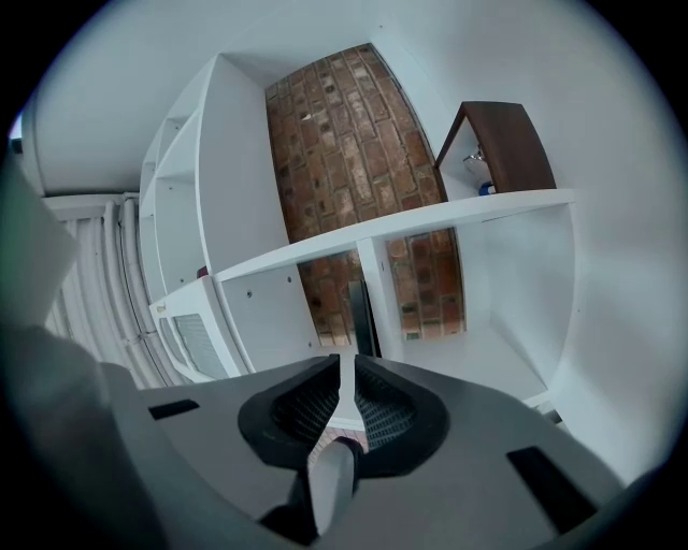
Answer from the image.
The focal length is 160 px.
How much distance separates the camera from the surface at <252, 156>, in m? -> 0.331 m
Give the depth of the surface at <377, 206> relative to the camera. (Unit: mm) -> 416 mm
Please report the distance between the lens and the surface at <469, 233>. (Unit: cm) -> 29.6 cm
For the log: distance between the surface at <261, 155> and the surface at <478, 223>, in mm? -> 576 mm
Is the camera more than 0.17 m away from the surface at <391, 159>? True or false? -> True
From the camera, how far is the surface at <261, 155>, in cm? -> 36.5 cm
